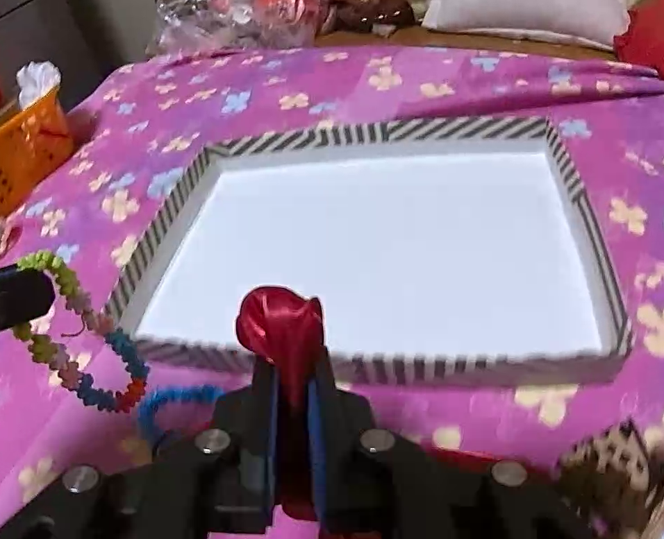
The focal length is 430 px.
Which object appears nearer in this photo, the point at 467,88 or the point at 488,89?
the point at 488,89

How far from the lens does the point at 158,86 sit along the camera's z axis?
680 millimetres

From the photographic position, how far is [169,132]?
536 millimetres

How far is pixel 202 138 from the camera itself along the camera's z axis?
0.498m

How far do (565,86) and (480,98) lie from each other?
106 mm

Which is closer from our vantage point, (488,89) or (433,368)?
(433,368)

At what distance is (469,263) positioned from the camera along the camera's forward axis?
27.9cm

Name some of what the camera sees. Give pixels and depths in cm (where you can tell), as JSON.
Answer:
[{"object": "bead bracelet", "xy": [75, 329]}, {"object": "blue bracelet", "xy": [176, 398]}, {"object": "red bow", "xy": [280, 322], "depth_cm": 10.8}, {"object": "striped box", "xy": [606, 259], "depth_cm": 21.4}]

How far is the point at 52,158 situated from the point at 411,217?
570 millimetres

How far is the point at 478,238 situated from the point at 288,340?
223mm

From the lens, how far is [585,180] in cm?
31.2

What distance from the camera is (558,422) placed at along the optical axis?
0.195m

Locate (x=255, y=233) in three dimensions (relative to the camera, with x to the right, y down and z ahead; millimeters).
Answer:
(-63, -29, 343)

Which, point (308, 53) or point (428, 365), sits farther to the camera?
point (308, 53)

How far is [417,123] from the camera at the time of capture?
34.7cm

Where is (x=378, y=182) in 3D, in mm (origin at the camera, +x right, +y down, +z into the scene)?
(40, -73, 355)

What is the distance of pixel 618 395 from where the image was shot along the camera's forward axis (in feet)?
0.633

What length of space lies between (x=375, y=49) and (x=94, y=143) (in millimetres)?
474
